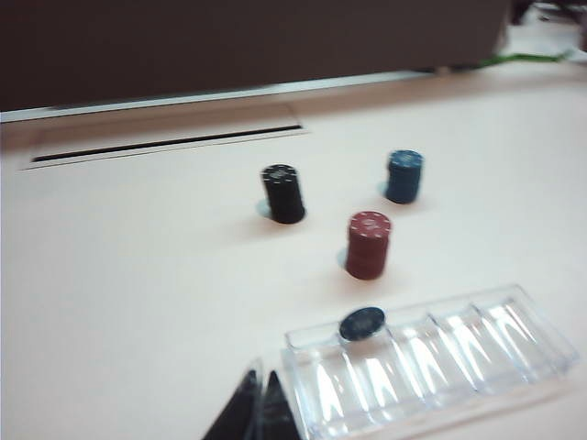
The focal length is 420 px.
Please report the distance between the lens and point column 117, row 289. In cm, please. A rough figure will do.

38 centimetres.

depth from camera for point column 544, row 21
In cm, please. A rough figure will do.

115 centimetres.

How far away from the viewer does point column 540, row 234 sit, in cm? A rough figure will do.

44 centimetres.

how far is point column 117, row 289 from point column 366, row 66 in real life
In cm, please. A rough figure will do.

57 centimetres.

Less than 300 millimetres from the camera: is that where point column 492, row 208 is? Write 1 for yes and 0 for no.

0

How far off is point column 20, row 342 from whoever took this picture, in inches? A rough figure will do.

13 inches.

